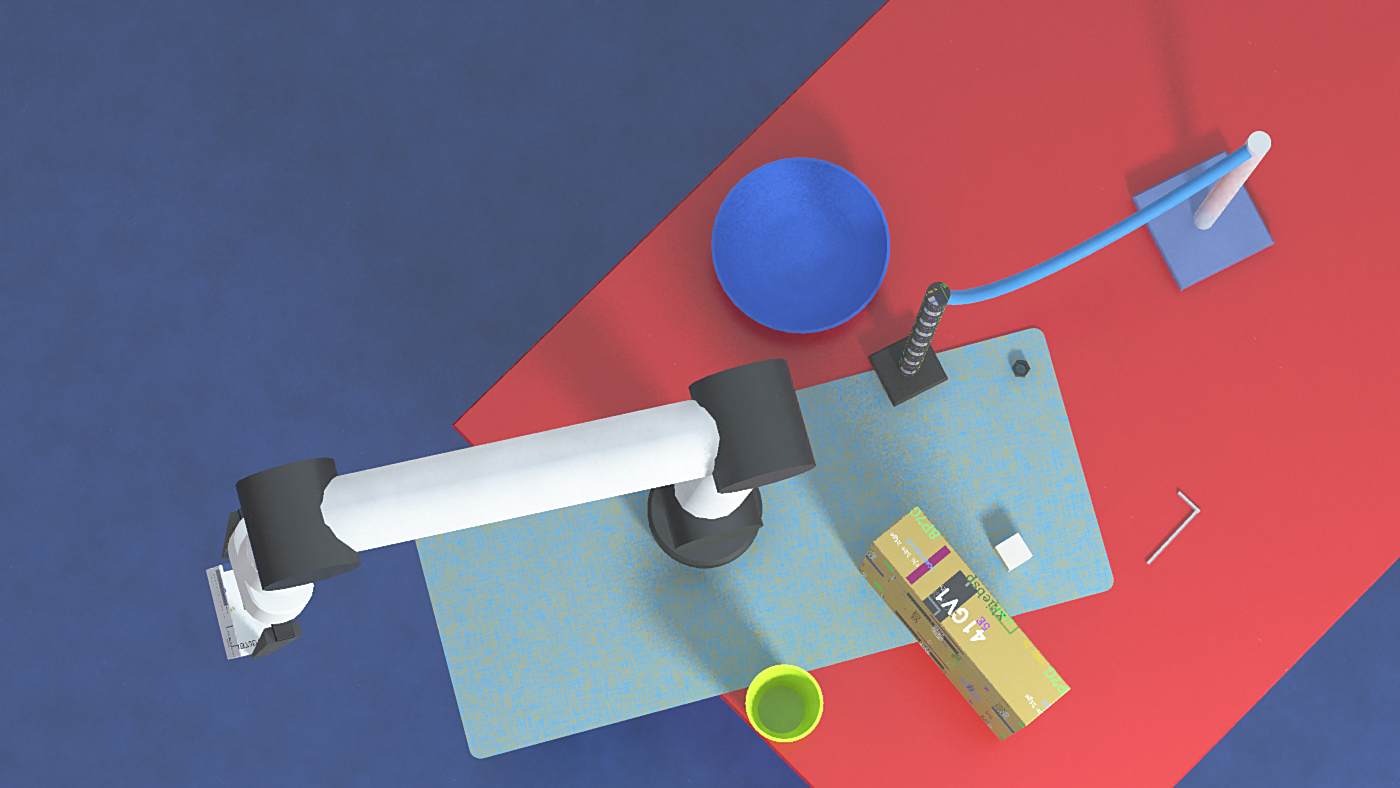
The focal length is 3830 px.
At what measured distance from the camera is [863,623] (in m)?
3.80

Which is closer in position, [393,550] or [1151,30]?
[1151,30]

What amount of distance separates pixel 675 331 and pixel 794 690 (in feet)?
1.24

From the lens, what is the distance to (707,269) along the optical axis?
3.85m

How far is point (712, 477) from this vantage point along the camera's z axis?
3.38 meters

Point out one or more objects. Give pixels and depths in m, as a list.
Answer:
- bowl [800,245]: 3.849 m
- cup [784,703]: 3.784 m

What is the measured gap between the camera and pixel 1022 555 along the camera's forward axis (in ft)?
12.40

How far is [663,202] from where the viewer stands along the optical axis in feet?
15.37

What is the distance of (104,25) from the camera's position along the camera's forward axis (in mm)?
4712

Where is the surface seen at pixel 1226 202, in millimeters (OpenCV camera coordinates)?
(509, -185, 3703)

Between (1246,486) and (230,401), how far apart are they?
4.557ft

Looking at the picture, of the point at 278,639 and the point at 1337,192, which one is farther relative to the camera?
the point at 1337,192

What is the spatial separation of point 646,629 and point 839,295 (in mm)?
385

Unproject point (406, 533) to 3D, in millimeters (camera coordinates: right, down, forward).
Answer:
(-249, 119, 3257)

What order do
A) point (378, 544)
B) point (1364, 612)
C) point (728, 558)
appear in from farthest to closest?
point (1364, 612), point (728, 558), point (378, 544)

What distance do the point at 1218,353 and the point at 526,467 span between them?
90.5 cm

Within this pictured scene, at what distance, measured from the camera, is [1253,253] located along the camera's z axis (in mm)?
3842

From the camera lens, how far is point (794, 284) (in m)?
3.84
